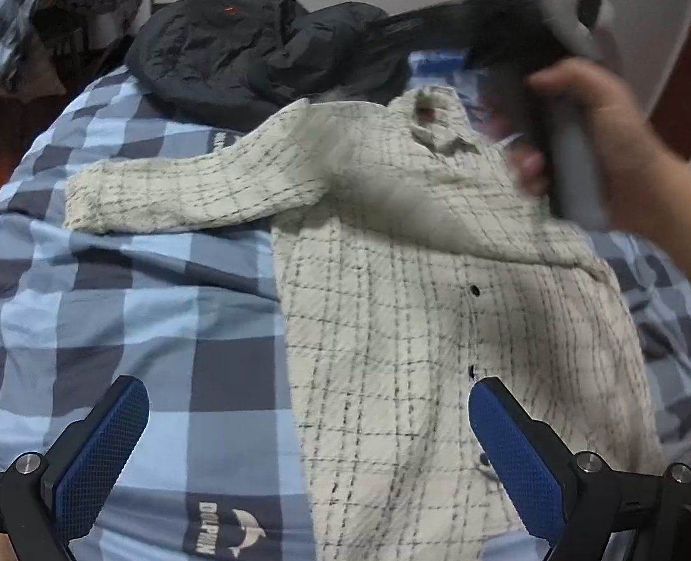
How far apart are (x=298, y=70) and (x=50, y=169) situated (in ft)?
1.528

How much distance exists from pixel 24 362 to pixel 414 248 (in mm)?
490

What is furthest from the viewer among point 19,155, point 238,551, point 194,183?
point 19,155

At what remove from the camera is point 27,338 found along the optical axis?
0.314 metres

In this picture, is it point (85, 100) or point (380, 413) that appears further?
point (85, 100)

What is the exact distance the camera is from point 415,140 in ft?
2.061

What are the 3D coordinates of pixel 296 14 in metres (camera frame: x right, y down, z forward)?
(-0.103, -0.635, 0.756)

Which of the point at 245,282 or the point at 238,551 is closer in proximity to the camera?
the point at 238,551

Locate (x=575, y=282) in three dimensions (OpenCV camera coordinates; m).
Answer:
(0.341, 0.007, 0.497)

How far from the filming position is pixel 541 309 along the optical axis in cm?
45.6

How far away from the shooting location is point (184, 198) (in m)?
0.460

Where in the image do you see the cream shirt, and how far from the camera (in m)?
[440,307], 0.435 m

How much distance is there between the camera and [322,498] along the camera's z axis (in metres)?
0.278

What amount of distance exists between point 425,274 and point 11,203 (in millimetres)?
613

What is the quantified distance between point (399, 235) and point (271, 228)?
163 mm

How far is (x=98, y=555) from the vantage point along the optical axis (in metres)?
0.232

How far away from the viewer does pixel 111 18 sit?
1582 millimetres

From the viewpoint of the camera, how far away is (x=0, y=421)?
264 mm

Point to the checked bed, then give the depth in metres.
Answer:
(104, 307), 0.355 metres
